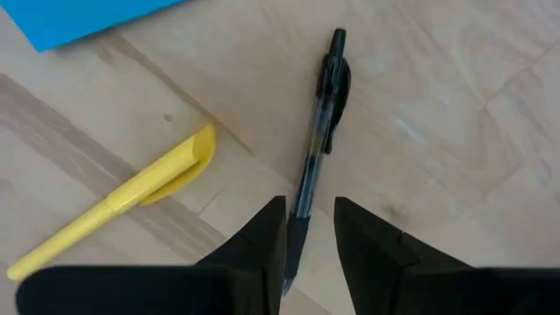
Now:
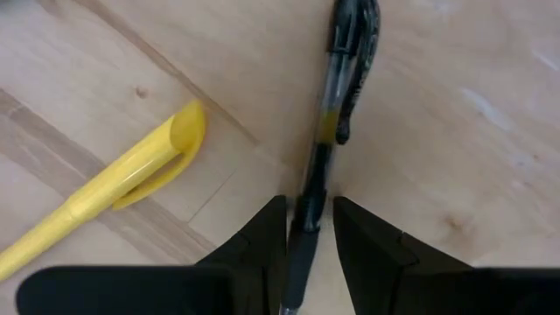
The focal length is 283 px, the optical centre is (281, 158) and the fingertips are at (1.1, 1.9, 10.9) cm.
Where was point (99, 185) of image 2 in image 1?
[132, 186]
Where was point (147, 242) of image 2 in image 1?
[165, 231]
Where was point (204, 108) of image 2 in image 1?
[215, 130]
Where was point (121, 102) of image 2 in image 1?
[152, 124]
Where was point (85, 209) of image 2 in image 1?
[121, 204]
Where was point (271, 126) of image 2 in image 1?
[264, 143]
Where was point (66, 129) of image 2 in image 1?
[106, 144]
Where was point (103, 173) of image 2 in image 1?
[136, 177]
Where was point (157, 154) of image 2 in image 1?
[181, 162]
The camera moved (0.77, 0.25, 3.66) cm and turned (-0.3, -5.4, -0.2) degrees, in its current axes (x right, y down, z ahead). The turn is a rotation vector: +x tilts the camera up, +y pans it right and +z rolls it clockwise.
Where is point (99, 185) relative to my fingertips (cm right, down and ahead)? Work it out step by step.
In image 1: (132, 186)
Lens distortion: small
With the camera's turn undone = (132, 186) rotated by (0.3, 5.4, 0.2) degrees = (165, 183)
Disparity in x = 165 − 99 = 66 px
Pixels from centre = 165 − 281 = -116 px
Depth = (focal length × move right − pixels from centre × move ahead) ÷ disparity = (283 × 0.77 − (-116) × 3.66) ÷ 66 = (217.91 − (-424.56)) ÷ 66 = 642.47 ÷ 66 = 9.7 cm
Right of the camera = (x − centre x) × depth ÷ focal length = (99 − 281) × 9.7 ÷ 283 = -6.2 cm
Down from the camera = (y − centre y) × depth ÷ focal length = (185 − 158) × 9.7 ÷ 283 = 0.9 cm
Offset = (right, down, depth) − fingertips = (-6.2, 0.9, 9.7) − (1.1, 1.9, 10.9) = (-7.3, -1.0, -1.2) cm
If I closed now, would that point be between the fingertips? no
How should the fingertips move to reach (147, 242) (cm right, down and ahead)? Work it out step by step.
In image 1: (165, 231)
Lens distortion: small
With the camera's turn undone = (165, 231) rotated by (0.3, 5.4, 0.2) degrees = (195, 227)
Disparity in x = 195 − 147 = 48 px
Pixels from centre = 195 − 281 = -86 px
Depth = (focal length × move right − pixels from centre × move ahead) ÷ disparity = (283 × 0.77 − (-86) × 3.66) ÷ 48 = (217.91 − (-314.76)) ÷ 48 = 532.67 ÷ 48 = 11.1 cm
Right of the camera = (x − centre x) × depth ÷ focal length = (147 − 281) × 11.1 ÷ 283 = -5.3 cm
Down from the camera = (y − centre y) × depth ÷ focal length = (242 − 158) × 11.1 ÷ 283 = 3.3 cm
Offset = (right, down, depth) − fingertips = (-5.3, 3.3, 11.1) − (1.1, 1.9, 10.9) = (-6.4, 1.4, 0.2) cm
If I closed now, would that point be between the fingertips? no
